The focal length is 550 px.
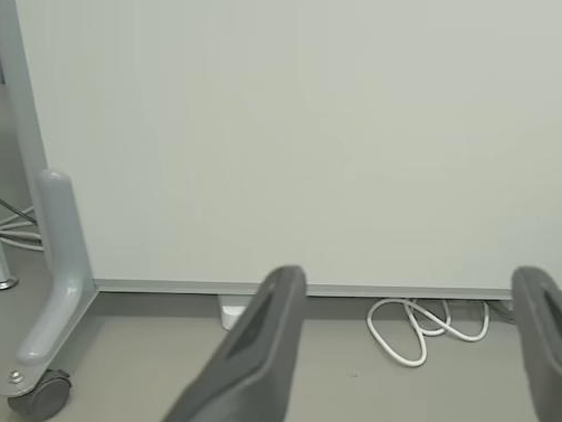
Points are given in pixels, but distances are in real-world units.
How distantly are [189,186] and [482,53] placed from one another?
0.405 meters

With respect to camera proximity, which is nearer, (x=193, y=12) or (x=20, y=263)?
(x=193, y=12)

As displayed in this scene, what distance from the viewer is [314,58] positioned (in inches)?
25.92

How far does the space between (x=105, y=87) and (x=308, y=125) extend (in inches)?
9.24

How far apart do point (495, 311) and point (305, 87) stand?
1.592 feet

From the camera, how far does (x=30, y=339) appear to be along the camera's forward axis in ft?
2.408

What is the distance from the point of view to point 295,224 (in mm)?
766

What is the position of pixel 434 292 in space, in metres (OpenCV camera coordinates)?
(0.228, 0.123, 0.794)

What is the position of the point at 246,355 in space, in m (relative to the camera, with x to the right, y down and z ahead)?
(-0.005, 0.023, 0.090)

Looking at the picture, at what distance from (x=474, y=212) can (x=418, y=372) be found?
242 mm

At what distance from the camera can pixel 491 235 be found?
740 mm

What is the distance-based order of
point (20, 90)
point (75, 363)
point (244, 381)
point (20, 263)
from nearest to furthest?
1. point (244, 381)
2. point (20, 90)
3. point (75, 363)
4. point (20, 263)

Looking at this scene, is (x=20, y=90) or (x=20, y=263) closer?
(x=20, y=90)

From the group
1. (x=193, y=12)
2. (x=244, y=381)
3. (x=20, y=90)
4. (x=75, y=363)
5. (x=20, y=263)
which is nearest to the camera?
(x=244, y=381)

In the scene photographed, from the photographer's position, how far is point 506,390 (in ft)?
2.298

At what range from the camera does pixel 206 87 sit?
2.267 ft

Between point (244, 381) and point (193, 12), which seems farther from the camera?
point (193, 12)

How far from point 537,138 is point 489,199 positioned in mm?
106

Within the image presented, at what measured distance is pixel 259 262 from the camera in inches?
31.40

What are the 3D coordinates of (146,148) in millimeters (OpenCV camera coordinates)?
(-157, -76, 738)

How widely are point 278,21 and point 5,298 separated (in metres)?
0.614

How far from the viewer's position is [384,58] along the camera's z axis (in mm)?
646

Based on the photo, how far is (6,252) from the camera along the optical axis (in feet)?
3.488
